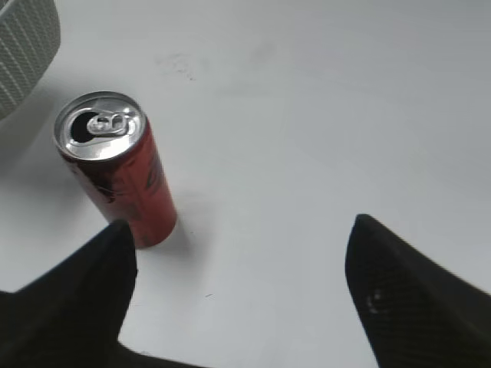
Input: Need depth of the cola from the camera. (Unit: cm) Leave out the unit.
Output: 22.9
